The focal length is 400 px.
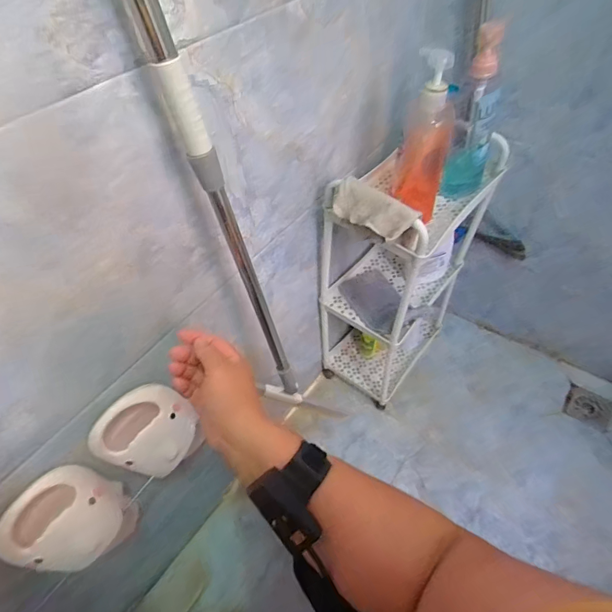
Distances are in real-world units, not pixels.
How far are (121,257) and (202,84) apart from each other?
20.6 centimetres

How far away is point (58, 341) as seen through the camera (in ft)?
1.352

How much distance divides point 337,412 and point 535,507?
477 millimetres

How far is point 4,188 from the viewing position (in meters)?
0.318

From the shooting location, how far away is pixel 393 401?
107.1 centimetres

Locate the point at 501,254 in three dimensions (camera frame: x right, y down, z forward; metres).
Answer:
(0.500, -0.133, 1.013)

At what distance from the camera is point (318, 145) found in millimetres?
667

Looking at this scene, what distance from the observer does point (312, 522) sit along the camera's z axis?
34.9 centimetres

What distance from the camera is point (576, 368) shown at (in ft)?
3.486

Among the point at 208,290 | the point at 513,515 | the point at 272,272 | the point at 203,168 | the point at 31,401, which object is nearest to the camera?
the point at 203,168

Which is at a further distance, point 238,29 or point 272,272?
point 272,272

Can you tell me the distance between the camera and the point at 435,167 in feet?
2.197

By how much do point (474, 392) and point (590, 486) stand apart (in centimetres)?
31.0

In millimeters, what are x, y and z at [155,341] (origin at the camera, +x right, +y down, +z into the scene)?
(-201, 47, 531)

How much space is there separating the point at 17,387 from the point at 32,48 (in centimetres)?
30.3

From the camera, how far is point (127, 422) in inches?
19.76

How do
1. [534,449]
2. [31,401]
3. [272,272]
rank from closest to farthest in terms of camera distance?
[31,401] → [272,272] → [534,449]

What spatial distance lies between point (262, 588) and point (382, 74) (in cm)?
102.1

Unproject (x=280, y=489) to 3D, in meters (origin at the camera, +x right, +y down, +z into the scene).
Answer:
(-0.022, 0.157, 0.340)

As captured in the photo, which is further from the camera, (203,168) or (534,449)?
(534,449)

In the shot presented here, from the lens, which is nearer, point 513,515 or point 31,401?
point 31,401

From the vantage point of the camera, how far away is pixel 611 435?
98.0 cm

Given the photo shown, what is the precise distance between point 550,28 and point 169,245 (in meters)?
0.840
